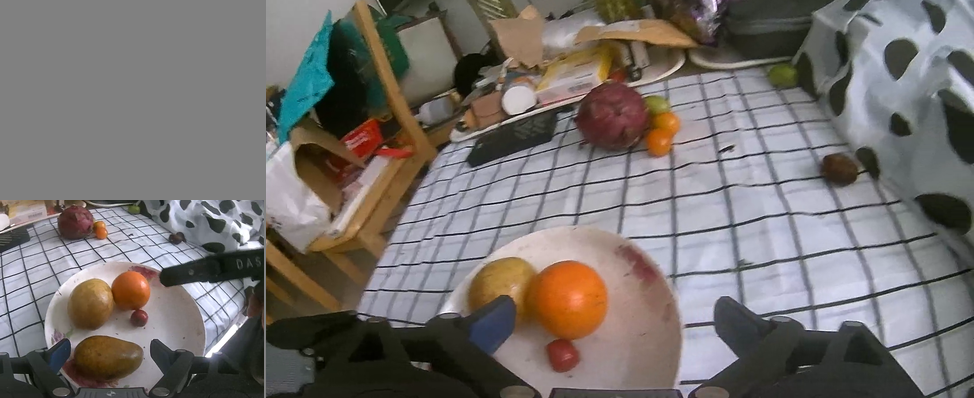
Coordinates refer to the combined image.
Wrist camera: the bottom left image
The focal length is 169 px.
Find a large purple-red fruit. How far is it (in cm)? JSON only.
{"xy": [75, 222], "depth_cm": 30.1}
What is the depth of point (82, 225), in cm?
30.9
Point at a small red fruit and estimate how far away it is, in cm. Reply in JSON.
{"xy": [139, 317], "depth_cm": 21.5}
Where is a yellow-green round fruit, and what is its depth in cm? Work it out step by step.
Position in the image: (90, 303)
Opposite edges: (85, 280), (95, 329)
Span in pixels = sqrt((95 - 85)**2 + (329 - 280)**2) = 50 px
Physical span ~ 5.8 cm
Distance = focal length * physical span / span in pixels = 169 * 5.8 / 50 = 19.6 cm
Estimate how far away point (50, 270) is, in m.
0.29
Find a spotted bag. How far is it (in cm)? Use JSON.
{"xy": [214, 202], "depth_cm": 41.9}
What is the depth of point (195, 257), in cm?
34.9
